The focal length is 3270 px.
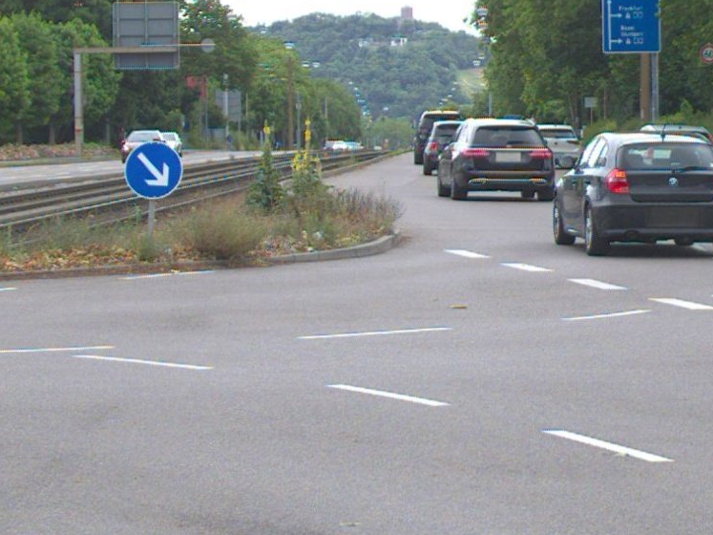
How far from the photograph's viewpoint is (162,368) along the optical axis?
68.2ft

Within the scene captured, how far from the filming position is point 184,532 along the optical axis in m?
12.7

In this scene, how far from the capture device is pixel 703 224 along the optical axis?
3571 cm

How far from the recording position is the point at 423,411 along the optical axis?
17969 mm

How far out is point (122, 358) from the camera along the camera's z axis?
70.7 ft
